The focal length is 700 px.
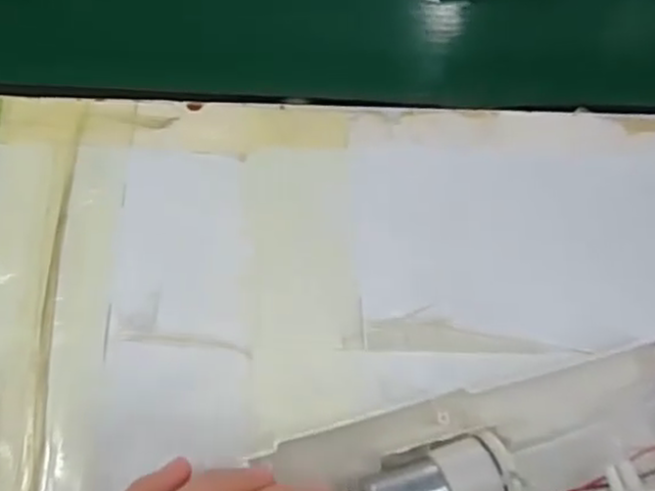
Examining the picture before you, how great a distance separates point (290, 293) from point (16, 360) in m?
0.131

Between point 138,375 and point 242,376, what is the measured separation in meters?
0.047

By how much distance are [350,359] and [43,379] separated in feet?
0.463

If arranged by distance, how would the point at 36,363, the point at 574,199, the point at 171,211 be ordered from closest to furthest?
the point at 36,363 < the point at 171,211 < the point at 574,199

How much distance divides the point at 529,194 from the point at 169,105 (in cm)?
19.5

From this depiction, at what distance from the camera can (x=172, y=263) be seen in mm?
339

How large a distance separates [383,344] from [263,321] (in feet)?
0.185

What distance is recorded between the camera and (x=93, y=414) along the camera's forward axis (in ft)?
1.028

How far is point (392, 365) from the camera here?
0.348 metres

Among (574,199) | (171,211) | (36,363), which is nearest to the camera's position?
(36,363)

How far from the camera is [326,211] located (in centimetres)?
36.6

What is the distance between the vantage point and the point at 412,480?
0.989ft

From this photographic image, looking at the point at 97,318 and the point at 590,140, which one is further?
the point at 590,140

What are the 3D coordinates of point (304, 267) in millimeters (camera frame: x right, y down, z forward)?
(-15, 9, 355)

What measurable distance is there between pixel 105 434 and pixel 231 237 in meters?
0.107

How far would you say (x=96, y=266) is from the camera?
329 millimetres

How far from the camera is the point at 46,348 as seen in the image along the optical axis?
0.315 metres

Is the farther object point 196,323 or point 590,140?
point 590,140

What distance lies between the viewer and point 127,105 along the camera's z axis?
0.360 meters

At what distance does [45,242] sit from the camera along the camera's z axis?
327 mm

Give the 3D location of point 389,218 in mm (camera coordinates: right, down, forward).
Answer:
(28, -16, 377)

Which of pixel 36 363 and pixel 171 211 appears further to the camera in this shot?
pixel 171 211

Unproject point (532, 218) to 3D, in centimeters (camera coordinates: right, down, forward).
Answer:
(10.1, -1.7, 39.4)
